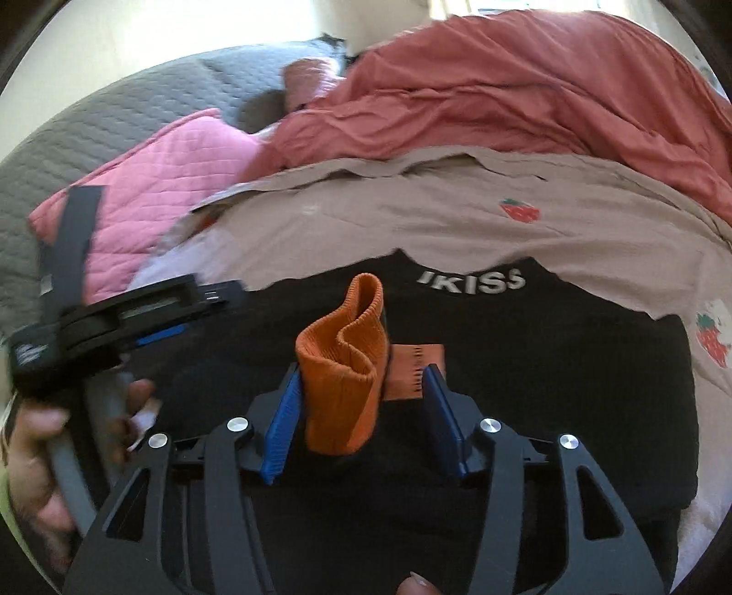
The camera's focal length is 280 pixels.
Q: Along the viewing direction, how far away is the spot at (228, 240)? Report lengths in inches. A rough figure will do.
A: 17
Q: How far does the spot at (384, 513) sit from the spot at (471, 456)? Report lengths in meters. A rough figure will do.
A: 0.09
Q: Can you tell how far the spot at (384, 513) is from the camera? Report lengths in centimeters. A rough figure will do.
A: 12
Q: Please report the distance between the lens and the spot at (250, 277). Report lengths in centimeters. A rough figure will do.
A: 34
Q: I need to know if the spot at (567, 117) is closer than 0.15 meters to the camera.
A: Nope
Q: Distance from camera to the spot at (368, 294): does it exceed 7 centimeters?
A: Yep
